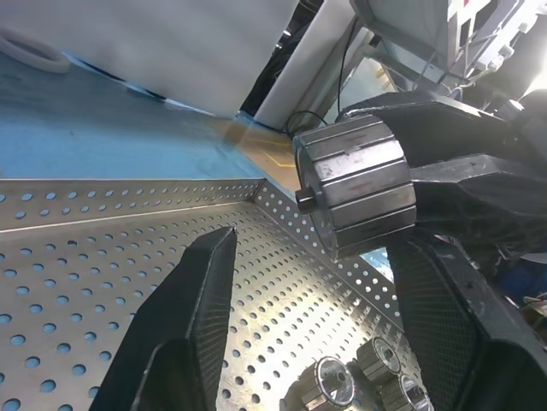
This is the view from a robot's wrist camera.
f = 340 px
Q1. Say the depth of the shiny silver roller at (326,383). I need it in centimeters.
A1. About 22.1 centimeters

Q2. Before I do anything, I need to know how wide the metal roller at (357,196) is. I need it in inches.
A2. About 1.1 inches

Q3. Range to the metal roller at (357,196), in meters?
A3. About 0.078 meters

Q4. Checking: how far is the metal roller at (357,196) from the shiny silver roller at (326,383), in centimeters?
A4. About 18.8 centimeters

